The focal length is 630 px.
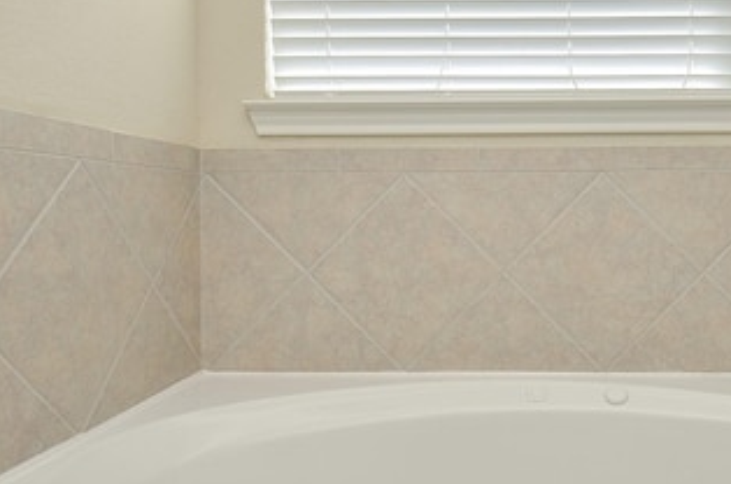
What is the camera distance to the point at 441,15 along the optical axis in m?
1.27

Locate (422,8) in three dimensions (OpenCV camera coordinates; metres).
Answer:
(0.12, -0.48, 1.28)

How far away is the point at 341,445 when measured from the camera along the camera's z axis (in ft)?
3.51

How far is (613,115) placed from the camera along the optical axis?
46.0 inches

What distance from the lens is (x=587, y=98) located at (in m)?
1.17

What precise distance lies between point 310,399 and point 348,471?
0.14m

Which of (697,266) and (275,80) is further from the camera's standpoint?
(275,80)

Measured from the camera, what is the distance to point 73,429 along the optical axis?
1.00m

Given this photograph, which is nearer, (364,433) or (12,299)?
(12,299)

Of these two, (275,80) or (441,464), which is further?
(275,80)

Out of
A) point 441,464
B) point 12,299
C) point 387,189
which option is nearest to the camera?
point 12,299

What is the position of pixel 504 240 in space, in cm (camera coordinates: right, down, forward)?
(28, 0, 123)

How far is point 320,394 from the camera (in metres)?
1.14

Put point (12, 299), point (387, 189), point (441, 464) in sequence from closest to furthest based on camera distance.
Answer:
point (12, 299)
point (441, 464)
point (387, 189)

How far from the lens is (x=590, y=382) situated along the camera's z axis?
1.10m

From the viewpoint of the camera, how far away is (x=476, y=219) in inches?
48.7

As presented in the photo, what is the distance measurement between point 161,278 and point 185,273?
0.29ft

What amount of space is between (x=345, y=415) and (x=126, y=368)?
1.16 ft

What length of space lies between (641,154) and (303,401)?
0.77m

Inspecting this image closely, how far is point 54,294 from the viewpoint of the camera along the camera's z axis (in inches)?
37.7

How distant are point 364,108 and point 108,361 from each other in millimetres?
617

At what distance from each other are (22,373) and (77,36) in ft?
1.55

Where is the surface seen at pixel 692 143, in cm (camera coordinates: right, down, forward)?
(65, -20, 115)
